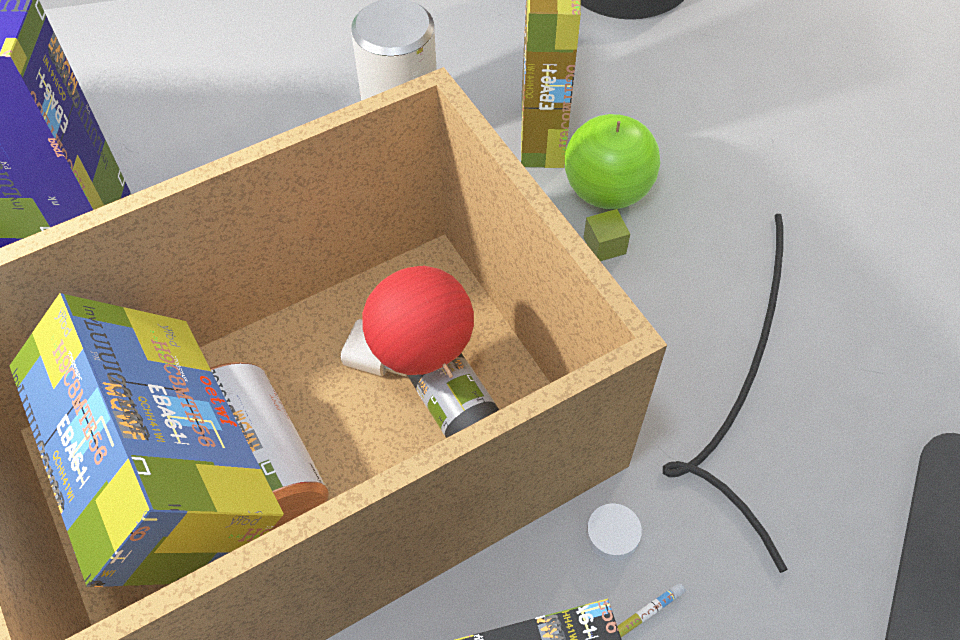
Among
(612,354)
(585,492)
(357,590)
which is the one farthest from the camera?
(585,492)

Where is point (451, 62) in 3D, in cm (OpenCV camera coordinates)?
(-2.7, -24.4, 91.1)

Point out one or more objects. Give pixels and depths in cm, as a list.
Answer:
- cube (606, 235): 76.7 cm
- box (548, 80): 75.3 cm

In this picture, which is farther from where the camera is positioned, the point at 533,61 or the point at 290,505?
the point at 533,61

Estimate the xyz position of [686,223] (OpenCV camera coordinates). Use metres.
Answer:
(0.173, -0.081, 0.807)

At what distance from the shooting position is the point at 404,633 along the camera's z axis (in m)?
0.627

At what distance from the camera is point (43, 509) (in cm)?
65.2

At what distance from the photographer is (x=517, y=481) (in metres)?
0.587

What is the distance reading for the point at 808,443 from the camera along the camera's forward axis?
699 millimetres

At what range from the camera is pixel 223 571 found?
0.476 meters

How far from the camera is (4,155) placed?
68.7 centimetres

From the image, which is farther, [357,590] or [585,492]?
[585,492]

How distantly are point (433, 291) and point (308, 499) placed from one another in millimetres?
157

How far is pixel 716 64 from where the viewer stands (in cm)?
90.9

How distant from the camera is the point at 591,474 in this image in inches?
25.83

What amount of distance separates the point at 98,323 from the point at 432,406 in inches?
8.96

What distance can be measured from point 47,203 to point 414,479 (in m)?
0.412

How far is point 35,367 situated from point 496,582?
32.2cm
